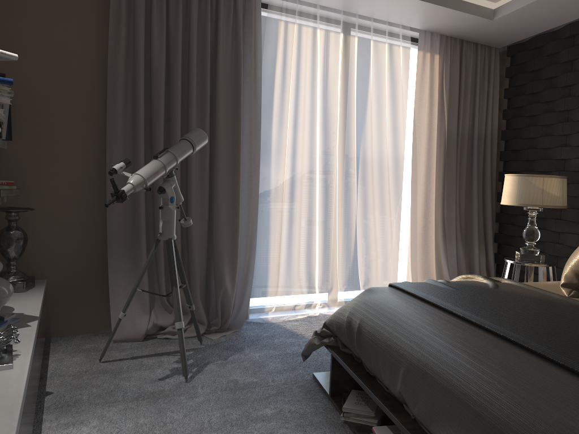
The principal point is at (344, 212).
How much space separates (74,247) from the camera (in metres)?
3.30

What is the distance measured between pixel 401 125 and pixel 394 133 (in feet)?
0.32

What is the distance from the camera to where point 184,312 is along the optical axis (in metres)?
3.49

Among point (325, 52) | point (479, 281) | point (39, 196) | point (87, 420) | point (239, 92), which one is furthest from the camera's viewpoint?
point (325, 52)

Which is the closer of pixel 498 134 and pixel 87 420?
pixel 87 420

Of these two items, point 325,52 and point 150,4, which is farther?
point 325,52

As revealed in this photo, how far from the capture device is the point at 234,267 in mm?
3573

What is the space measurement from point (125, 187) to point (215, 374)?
44.8 inches

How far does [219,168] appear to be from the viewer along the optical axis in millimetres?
3526

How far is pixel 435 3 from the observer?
378cm

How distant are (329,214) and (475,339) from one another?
2449 mm

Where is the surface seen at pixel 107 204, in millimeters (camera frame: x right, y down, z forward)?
(-1175, -39, 2466)

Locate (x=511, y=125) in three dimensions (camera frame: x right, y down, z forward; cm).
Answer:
(157, -81, 468)

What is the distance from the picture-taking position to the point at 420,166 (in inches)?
178

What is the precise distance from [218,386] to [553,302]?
1733 millimetres

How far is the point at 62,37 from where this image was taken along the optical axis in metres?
3.18

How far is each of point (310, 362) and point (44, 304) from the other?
164cm

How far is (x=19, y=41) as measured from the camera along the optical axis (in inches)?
121

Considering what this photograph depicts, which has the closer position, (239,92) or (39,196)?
(39,196)

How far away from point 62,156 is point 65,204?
0.31 m

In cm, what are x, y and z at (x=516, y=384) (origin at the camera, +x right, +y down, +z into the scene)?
(50, 50, 145)

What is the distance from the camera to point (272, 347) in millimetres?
3291

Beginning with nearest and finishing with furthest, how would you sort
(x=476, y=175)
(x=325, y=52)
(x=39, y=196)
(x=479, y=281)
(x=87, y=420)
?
(x=87, y=420) < (x=479, y=281) < (x=39, y=196) < (x=325, y=52) < (x=476, y=175)
